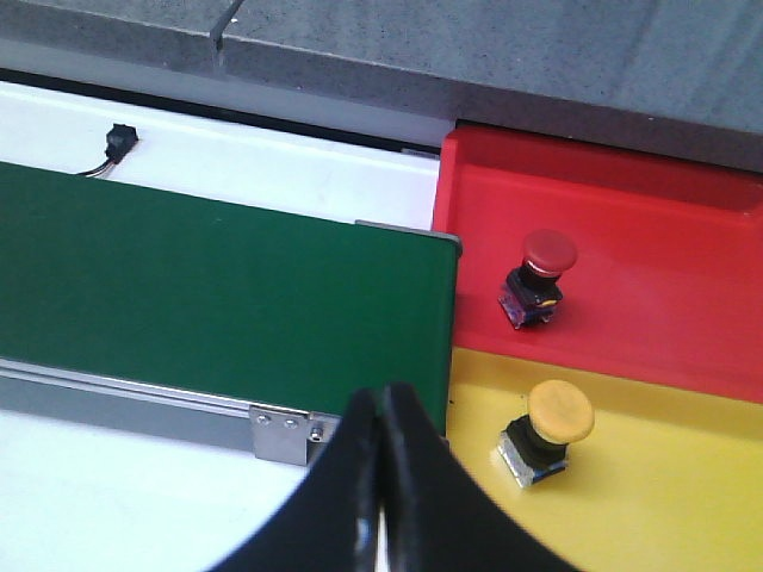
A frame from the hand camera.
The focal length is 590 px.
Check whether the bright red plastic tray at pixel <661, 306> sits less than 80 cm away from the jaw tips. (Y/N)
Y
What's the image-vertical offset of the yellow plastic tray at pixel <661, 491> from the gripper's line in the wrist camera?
Down by 20.0 cm
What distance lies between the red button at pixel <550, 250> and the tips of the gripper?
32.1 cm
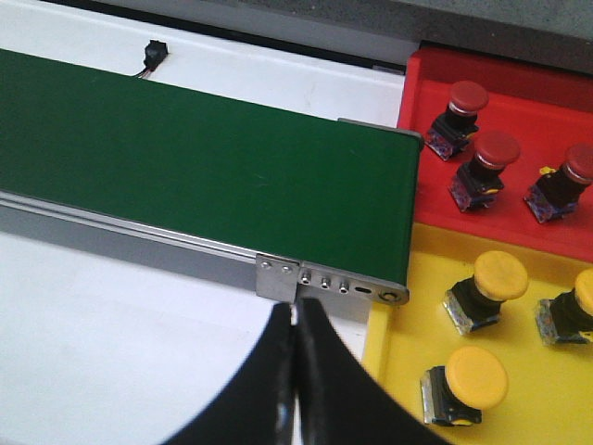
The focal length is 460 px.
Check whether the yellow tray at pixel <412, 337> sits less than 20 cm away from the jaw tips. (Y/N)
N
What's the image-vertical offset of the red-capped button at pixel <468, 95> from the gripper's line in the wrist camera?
Up by 2.3 cm
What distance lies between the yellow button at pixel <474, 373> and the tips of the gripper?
20.9 cm
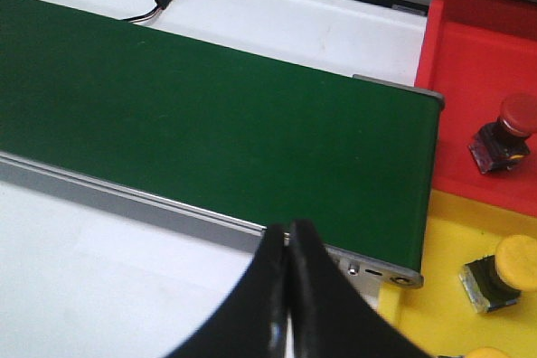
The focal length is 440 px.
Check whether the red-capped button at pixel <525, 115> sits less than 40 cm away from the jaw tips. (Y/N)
Y
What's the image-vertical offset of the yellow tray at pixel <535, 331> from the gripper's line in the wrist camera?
Down by 18.5 cm
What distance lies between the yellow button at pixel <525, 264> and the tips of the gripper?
23.5 cm
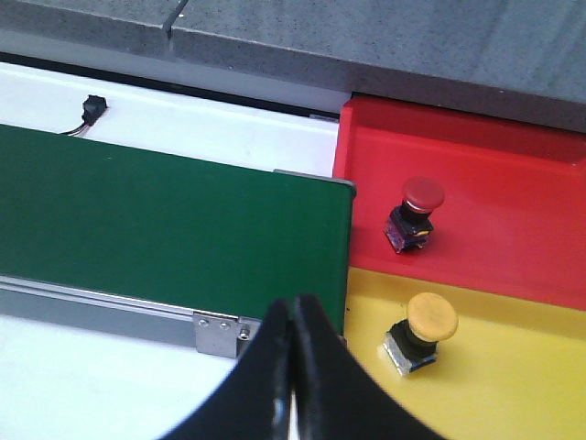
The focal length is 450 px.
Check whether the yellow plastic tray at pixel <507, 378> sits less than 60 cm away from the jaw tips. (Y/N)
Y
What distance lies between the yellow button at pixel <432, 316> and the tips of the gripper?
24.6 cm
